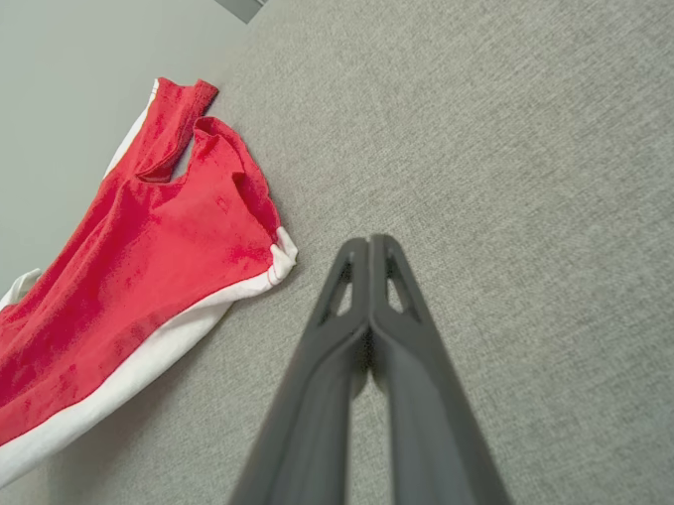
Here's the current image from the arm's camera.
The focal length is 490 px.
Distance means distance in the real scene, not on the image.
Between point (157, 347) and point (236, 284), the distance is 57mm.
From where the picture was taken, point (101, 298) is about 319mm away.
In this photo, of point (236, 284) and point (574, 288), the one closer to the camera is point (574, 288).
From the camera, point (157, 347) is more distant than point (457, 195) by 82mm.
